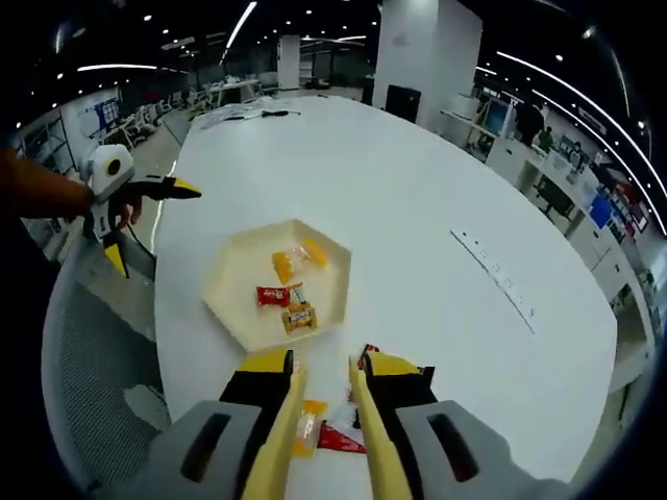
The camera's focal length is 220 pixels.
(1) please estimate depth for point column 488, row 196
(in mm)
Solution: 557 mm
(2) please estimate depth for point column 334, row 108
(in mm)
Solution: 1102 mm
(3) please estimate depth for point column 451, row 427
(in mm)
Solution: 46 mm
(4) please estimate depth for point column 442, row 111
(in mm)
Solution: 1861 mm
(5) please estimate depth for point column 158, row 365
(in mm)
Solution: 217 mm
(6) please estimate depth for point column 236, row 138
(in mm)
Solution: 740 mm
